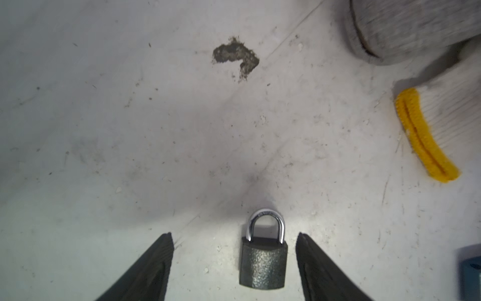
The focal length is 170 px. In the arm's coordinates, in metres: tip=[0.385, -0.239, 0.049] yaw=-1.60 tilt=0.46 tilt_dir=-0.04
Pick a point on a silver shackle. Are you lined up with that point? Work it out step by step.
Silver shackle: at (261, 212)
Spot straight below the gripper: (234, 222)
Offset right in the picture ≈ 0.020 m
Offset up in the picture ≈ 0.008 m
Picture right, in the arm's axes = (cos(yaw), sin(yaw)) = (cos(-1.60), sin(-1.60)) = (-0.029, -1.000)
Picture up, in the arm's axes = (-sin(yaw), cos(yaw)) = (1.000, -0.029)
Move = offset right × picture right + offset up × picture up = 0.020 × (-0.029, -1.000) + 0.008 × (1.000, -0.029) = (0.007, -0.020) m
Target = tip + move = (0.385, -0.239) + (0.007, -0.020) = (0.392, -0.259) m
Length of the move = √(0.007² + (-0.020)²) = 0.021 m
Lined up (within 0.02 m)? 0.021 ≥ 0.02, so no
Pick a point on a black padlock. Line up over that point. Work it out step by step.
Black padlock: at (264, 252)
Spot straight below the gripper: (234, 222)
Offset right in the picture ≈ 0.020 m
Offset up in the picture ≈ -0.014 m
Picture right, in the arm's axes = (cos(yaw), sin(yaw)) = (cos(-1.60), sin(-1.60)) = (-0.029, -1.000)
Picture up, in the arm's axes = (-sin(yaw), cos(yaw)) = (1.000, -0.029)
Move = offset right × picture right + offset up × picture up = 0.020 × (-0.029, -1.000) + (-0.014) × (1.000, -0.029) = (-0.015, -0.020) m
Target = tip + move = (0.385, -0.239) + (-0.015, -0.020) = (0.370, -0.259) m
Length of the move = √((-0.015)² + (-0.020)²) = 0.025 m
Lined up before moving (within 0.02 m)? 0.025 ≥ 0.02, so no
